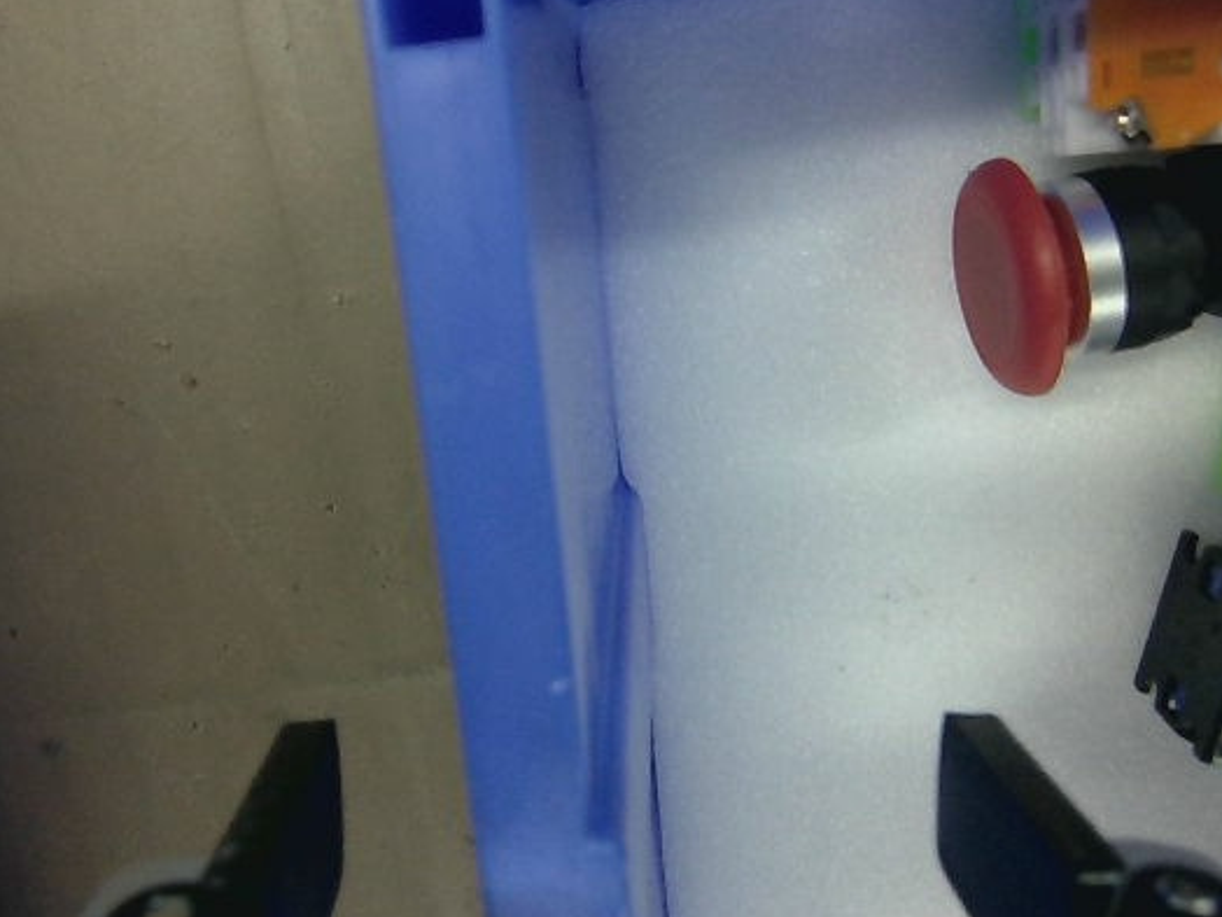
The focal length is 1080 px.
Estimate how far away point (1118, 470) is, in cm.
20.0
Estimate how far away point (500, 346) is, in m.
0.095
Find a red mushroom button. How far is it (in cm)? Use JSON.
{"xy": [1041, 278], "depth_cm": 15.9}
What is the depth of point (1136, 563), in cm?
20.3
